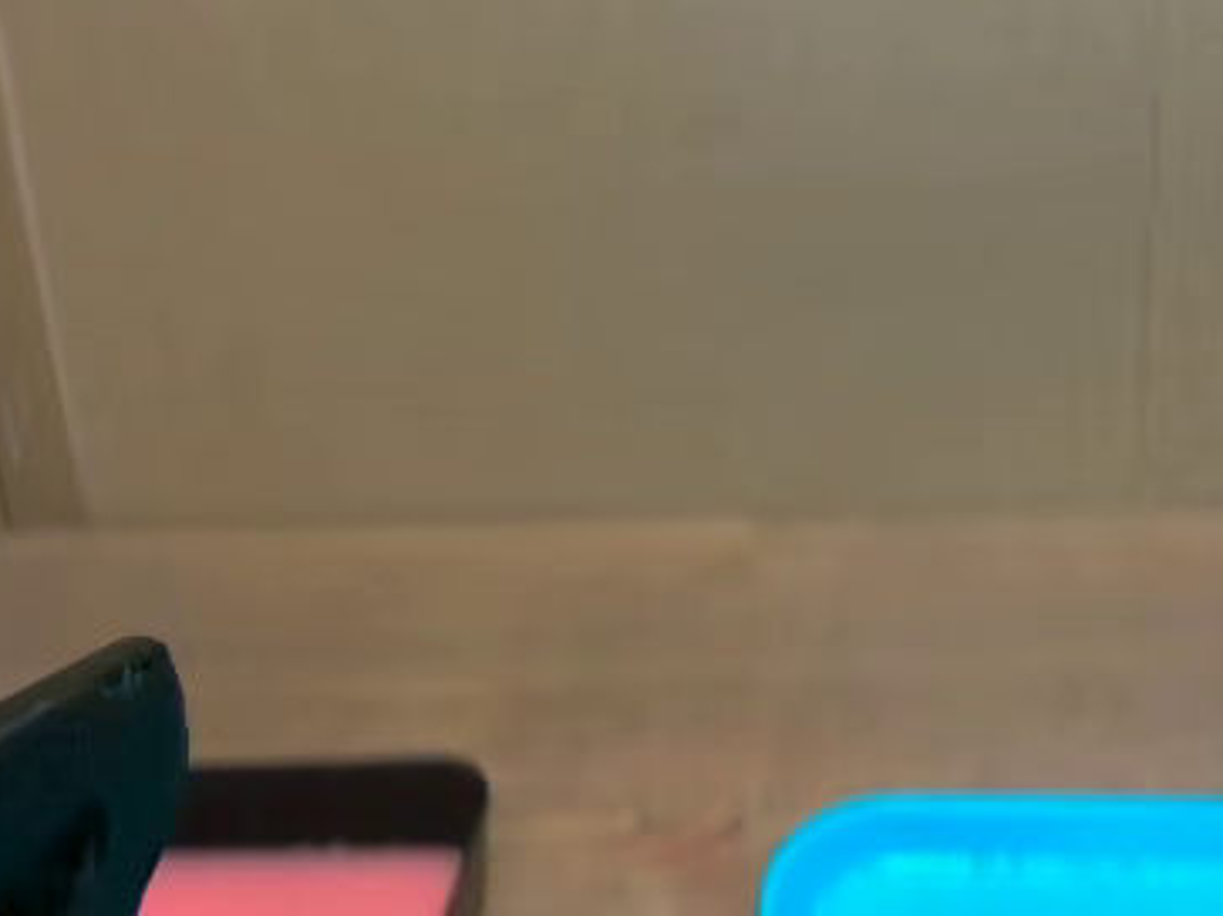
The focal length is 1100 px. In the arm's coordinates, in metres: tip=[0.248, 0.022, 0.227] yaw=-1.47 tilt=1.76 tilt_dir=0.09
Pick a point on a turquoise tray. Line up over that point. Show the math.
Turquoise tray: at (904, 853)
Going straight down, the gripper lands: below the picture
Offset right in the picture ≈ 0.055 m
Offset up in the picture ≈ 0.235 m
Picture right, in the arm's axes = (cos(yaw), sin(yaw)) = (cos(-1.47), sin(-1.47)) = (0.101, -0.995)
Picture up, in the arm's axes = (-sin(yaw), cos(yaw)) = (0.995, 0.101)
Move = offset right × picture right + offset up × picture up = 0.055 × (0.101, -0.995) + 0.235 × (0.995, 0.101) = (0.239, -0.031) m
Goal = tip + move = (0.248, 0.022) + (0.239, -0.031) = (0.487, -0.009) m
Length of the move = √(0.239² + (-0.031)²) = 0.241 m
Lined up already (within 0.02 m)? 0.241 ≥ 0.02, so no
